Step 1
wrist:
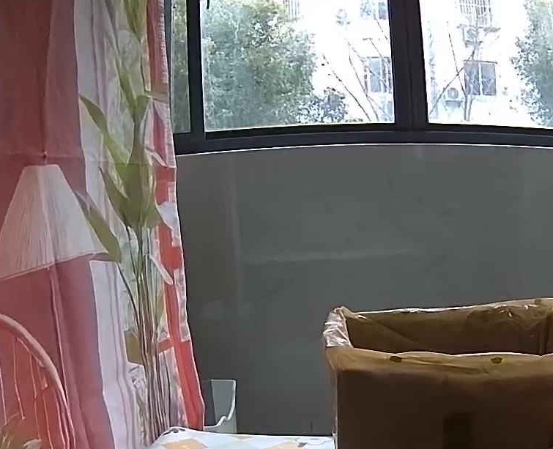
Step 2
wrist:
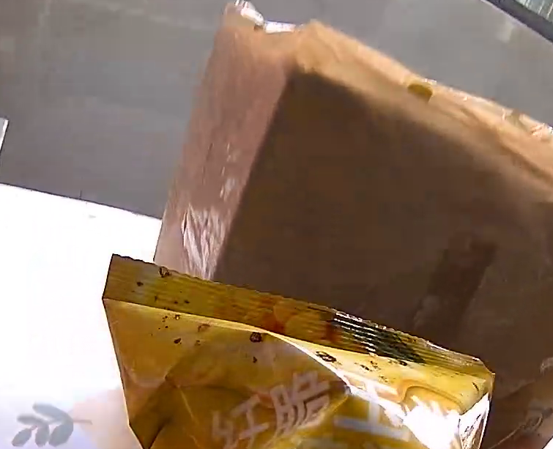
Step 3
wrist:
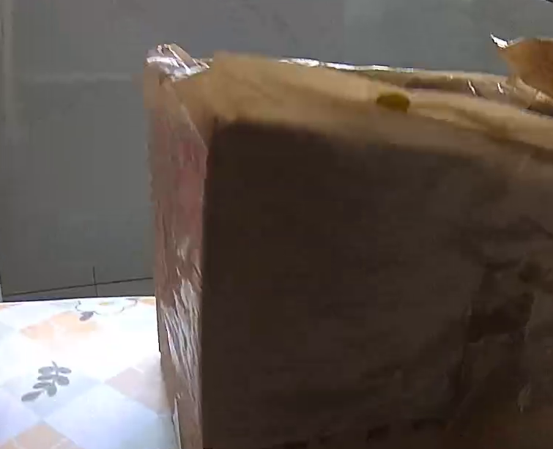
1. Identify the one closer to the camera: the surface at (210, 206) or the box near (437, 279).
Should be the surface at (210, 206).
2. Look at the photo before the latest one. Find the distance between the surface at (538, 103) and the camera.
The depth is 180 cm.
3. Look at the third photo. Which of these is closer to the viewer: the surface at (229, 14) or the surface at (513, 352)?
The surface at (513, 352).
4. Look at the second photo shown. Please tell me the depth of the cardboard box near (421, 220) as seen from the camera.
It's about 24 cm away.
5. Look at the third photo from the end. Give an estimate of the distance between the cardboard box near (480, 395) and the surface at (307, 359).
Around 136 cm, point to point.
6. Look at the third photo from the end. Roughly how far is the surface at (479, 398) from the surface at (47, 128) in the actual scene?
Estimated: 56 cm.
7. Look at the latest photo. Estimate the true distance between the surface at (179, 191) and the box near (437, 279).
9 cm or so.
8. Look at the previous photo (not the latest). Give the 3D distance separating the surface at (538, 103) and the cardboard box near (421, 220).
I'd say 184 cm.
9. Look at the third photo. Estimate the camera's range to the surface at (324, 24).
I'd say 147 cm.
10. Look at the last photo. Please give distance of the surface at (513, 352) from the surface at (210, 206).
They're about 14 cm apart.
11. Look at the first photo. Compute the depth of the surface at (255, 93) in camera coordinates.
The camera is 187 cm from the surface at (255, 93).
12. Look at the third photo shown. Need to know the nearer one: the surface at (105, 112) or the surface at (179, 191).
The surface at (179, 191), I think.
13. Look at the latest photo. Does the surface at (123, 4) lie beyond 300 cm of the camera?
no
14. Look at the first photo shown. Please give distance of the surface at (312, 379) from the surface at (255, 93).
I'd say 100 cm.
